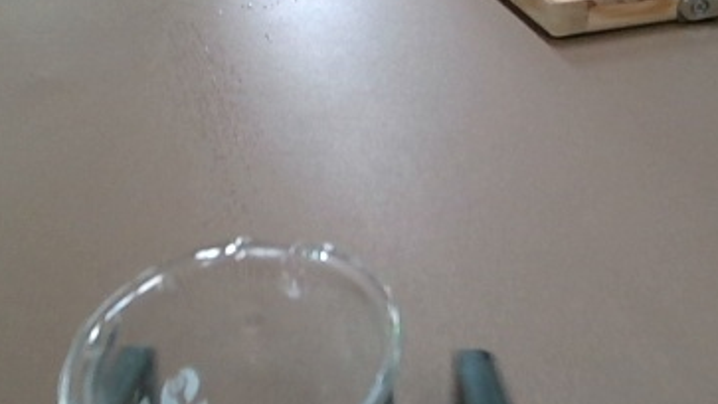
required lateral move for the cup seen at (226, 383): left
